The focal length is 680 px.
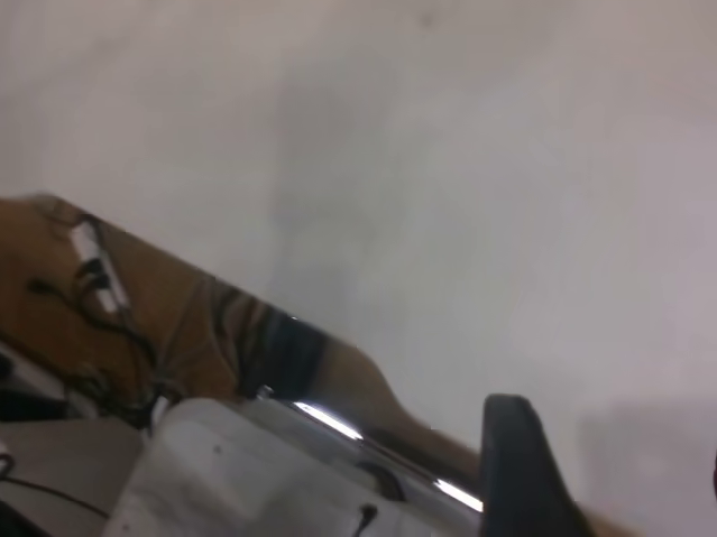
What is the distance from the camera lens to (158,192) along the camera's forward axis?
550 mm

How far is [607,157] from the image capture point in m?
0.444

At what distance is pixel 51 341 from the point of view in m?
1.666

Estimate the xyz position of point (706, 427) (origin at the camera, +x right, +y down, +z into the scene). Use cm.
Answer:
(20.2, 9.3, 40.1)

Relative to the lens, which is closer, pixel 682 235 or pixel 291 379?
pixel 682 235

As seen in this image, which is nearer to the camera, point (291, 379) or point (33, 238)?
point (291, 379)

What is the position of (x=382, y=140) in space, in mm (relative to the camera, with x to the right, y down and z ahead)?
(17, -93, 497)

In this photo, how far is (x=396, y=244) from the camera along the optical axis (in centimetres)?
48.0

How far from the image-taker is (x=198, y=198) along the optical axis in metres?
0.537

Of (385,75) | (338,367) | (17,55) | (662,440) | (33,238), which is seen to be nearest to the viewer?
(662,440)

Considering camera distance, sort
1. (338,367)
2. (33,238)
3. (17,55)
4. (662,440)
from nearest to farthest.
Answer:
(662,440) → (17,55) → (338,367) → (33,238)

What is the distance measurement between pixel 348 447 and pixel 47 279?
40.05 inches

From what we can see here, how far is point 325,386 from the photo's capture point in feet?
4.687

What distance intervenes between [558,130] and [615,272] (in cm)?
10.2

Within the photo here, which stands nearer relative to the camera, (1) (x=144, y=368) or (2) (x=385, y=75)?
(2) (x=385, y=75)

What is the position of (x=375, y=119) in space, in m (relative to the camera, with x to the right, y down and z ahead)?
(0.012, -0.109, 0.501)

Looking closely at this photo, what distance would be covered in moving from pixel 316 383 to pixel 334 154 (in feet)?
3.233

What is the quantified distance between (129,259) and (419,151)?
1282mm

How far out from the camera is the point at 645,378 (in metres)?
0.415

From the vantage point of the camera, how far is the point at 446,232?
0.470 metres

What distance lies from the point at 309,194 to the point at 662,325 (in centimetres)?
25.5

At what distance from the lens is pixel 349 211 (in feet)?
1.628

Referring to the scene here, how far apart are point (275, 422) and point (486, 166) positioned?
0.650m
